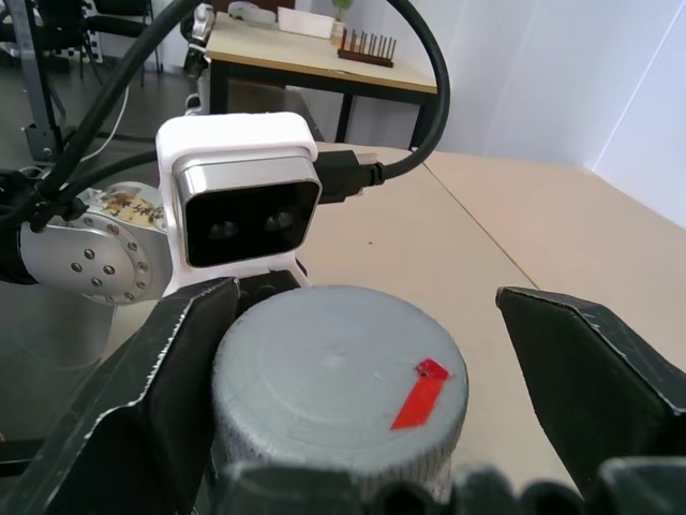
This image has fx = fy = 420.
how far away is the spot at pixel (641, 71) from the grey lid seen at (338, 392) roughly 89.4 centimetres
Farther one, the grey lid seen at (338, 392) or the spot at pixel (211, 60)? the spot at pixel (211, 60)
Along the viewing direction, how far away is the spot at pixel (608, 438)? roughly 6.6 centimetres
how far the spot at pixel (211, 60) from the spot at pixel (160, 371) roughly 121.2 centimetres
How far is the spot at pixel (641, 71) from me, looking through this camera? roughly 71.3 centimetres
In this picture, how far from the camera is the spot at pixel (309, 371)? roughly 7.4 centimetres
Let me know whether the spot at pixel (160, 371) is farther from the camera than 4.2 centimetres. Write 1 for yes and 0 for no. 1
